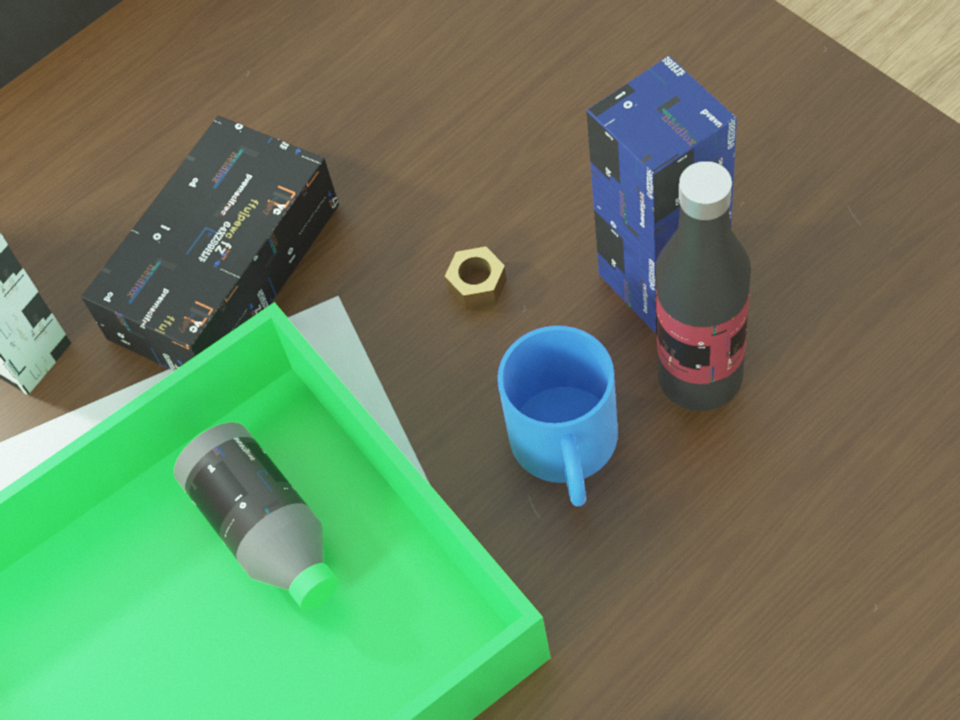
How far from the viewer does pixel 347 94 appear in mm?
1303

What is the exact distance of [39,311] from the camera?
1.159 meters

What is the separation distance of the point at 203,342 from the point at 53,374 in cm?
13.9

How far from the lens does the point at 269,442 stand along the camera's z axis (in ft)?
3.765

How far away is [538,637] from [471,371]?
23.2 centimetres

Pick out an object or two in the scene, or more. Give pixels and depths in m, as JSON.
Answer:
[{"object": "nut", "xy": [471, 265], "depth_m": 1.197}, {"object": "bottle", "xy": [256, 512], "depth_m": 1.055}]

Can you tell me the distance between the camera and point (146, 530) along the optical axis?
44.22 inches

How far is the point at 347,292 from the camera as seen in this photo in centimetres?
120.8

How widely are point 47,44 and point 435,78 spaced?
1.316 ft

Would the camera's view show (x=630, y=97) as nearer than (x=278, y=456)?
Yes

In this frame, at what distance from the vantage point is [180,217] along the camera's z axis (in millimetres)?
1181

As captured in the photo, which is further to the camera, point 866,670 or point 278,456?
point 278,456

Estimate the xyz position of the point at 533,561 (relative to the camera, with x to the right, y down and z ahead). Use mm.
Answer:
(36, 136, 1085)

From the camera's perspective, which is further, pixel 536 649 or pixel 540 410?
pixel 540 410

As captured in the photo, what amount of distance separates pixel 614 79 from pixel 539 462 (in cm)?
35.5

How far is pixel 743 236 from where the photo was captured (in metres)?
1.195

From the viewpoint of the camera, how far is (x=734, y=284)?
1.003 m

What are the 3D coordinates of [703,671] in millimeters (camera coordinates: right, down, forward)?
(144, 200, 1035)
